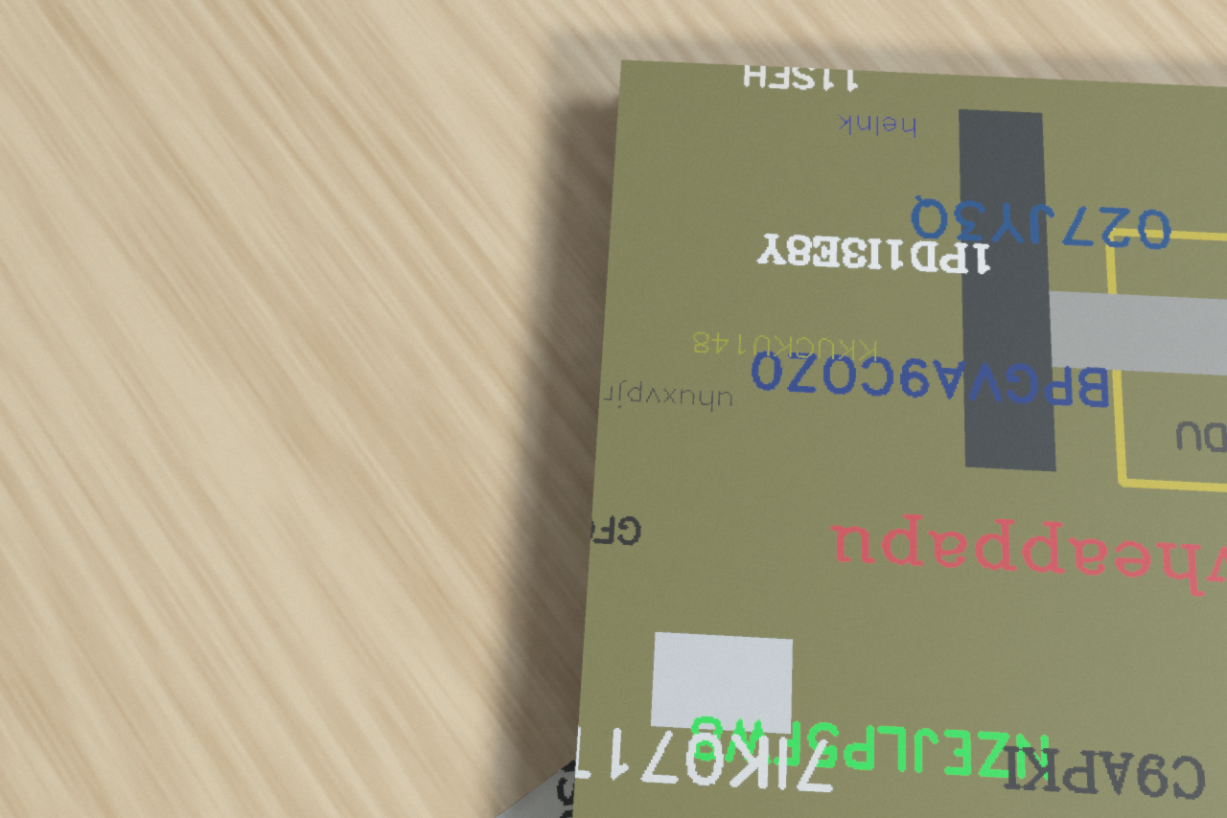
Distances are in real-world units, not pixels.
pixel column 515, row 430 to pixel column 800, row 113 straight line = 7.8 centimetres
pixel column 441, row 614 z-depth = 28.0 centimetres
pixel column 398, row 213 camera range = 30.7 centimetres
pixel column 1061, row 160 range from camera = 29.6 centimetres
